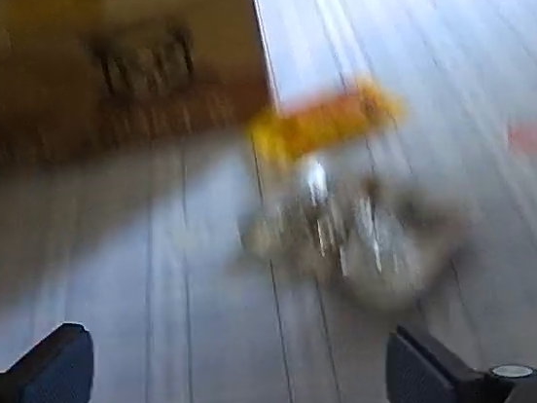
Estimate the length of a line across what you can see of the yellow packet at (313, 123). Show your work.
True span ≈ 7.0 cm
Opposite edges: (253, 144), (392, 98)
Apparent span = sqrt((392 - 253)^2 + (144 - 98)^2) = 146 px
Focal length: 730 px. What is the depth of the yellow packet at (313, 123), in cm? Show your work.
Depth = focal length * true span / apparent span = 730 * 7.0 / 146 = 35.0 cm
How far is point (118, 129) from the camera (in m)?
0.348
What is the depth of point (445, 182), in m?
0.299
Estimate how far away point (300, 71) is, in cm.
38.6
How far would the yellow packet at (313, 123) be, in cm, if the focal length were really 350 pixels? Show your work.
Depth = focal length * true span / apparent span = 350 * 7.0 / 146 = 16.8 cm
